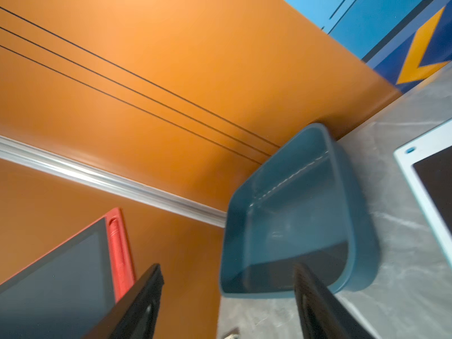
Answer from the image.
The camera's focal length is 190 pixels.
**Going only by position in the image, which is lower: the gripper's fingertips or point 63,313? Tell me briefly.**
Point 63,313 is lower in the image.

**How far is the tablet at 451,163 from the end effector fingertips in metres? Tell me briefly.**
Something like 0.278 metres.

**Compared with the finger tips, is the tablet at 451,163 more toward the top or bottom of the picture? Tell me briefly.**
The tablet at 451,163 is nearer the top of the picture than the finger tips.

